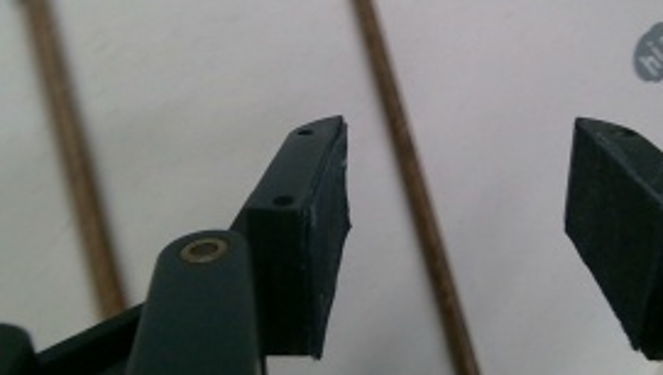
Check the photo: how much farther is point <426, 123> than point <170, 47>? Answer in a sentence.
It's 2.1 cm farther away.
Point <245, 77> — depth? Tell me briefly.
Around 13.8 cm.
distance point <62, 285> and point <644, 23>
Answer in a sentence.
My estimate is 20.9 cm.
